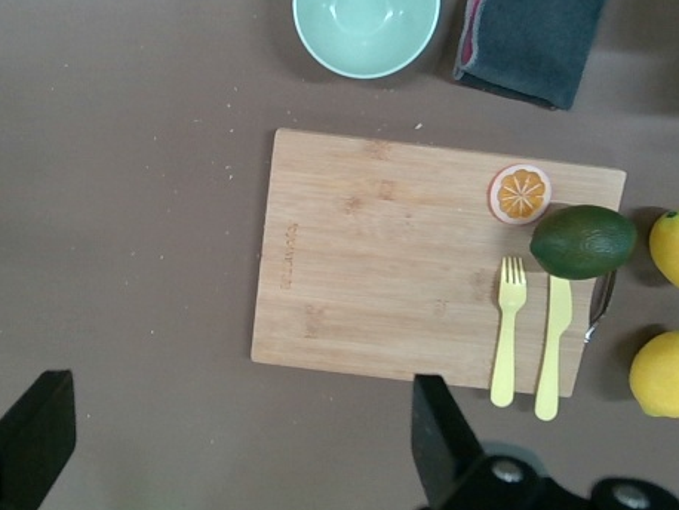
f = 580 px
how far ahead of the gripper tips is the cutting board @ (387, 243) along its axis 0.383 m
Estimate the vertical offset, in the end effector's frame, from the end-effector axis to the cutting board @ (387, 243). down by 0.047 m
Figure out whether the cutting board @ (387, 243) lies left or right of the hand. right
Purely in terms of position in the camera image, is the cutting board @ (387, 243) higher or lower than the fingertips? higher
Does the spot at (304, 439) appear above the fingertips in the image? no
